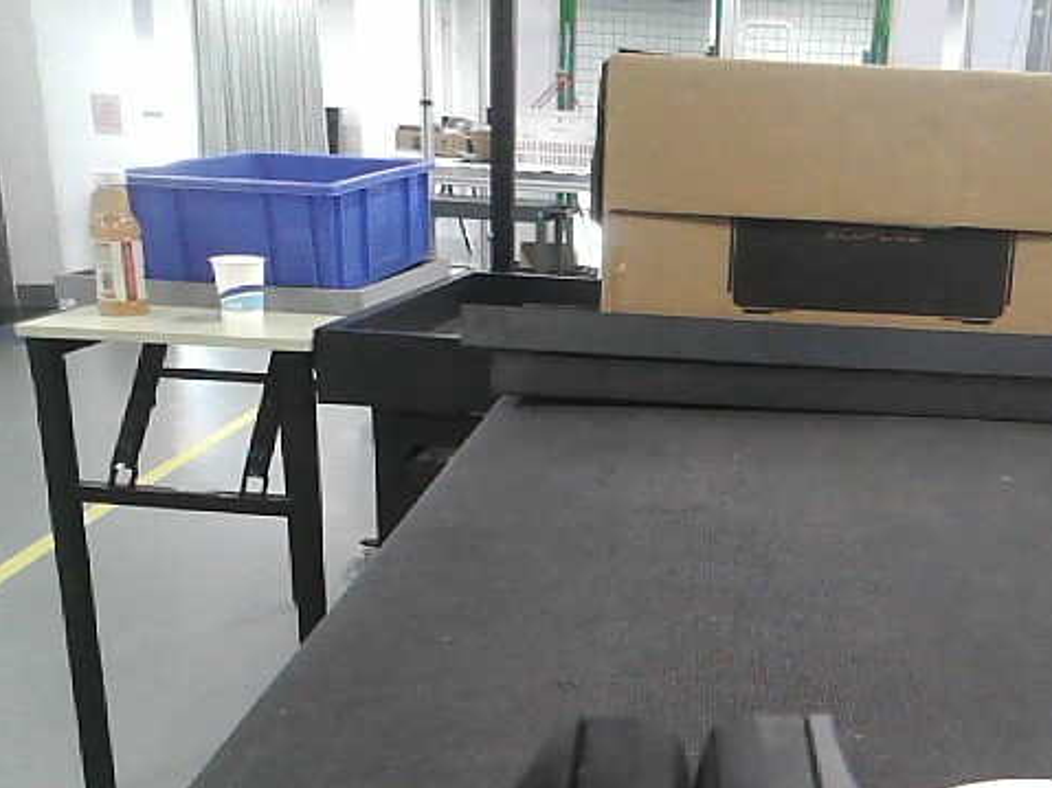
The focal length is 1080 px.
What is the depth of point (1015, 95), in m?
0.896
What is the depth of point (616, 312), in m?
0.921
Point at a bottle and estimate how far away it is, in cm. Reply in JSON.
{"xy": [119, 244], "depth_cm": 141.0}
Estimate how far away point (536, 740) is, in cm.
43.5
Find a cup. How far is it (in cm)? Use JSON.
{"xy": [240, 284], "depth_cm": 142.1}
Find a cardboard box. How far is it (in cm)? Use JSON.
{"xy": [875, 198], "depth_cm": 91.4}
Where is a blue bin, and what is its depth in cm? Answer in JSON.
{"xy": [284, 216], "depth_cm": 149.2}
